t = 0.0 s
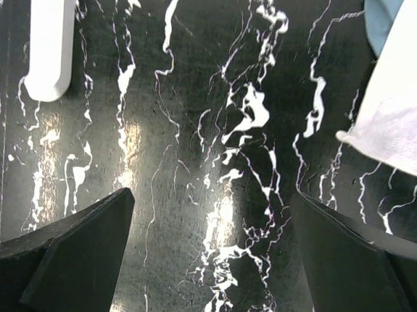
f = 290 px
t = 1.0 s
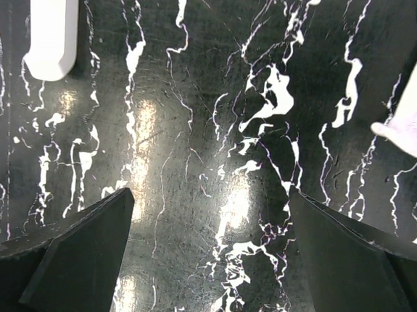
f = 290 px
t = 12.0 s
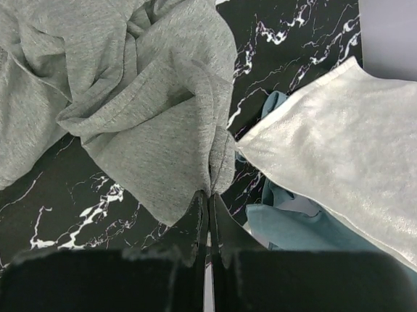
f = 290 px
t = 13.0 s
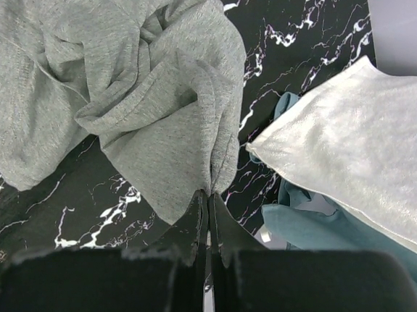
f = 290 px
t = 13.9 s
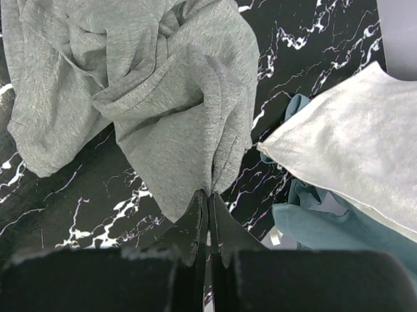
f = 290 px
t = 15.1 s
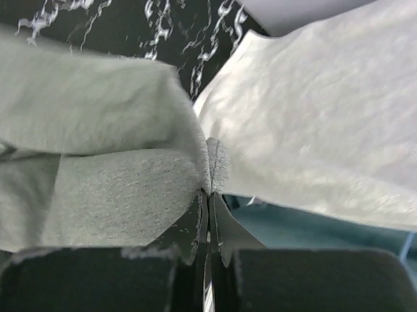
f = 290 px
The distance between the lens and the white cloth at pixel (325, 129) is 33 cm.
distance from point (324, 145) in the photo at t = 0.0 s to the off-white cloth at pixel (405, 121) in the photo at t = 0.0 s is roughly 7 cm
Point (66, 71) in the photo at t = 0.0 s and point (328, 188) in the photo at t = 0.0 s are 27 cm apart.
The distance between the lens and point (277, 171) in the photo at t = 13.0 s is 38 cm.
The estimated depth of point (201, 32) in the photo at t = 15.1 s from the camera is 49 cm.
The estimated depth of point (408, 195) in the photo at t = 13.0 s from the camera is 33 cm.
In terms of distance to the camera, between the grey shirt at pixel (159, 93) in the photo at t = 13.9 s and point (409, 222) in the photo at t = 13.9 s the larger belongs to point (409, 222) in the photo at t = 13.9 s.
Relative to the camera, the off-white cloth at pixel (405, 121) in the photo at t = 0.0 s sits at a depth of 19 cm.
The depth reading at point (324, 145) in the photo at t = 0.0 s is 25 cm.
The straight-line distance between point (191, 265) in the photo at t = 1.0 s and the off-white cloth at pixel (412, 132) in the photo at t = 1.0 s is 21 cm.
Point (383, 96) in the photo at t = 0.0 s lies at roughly 22 cm from the camera.
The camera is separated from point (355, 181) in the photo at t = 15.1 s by 24 cm.
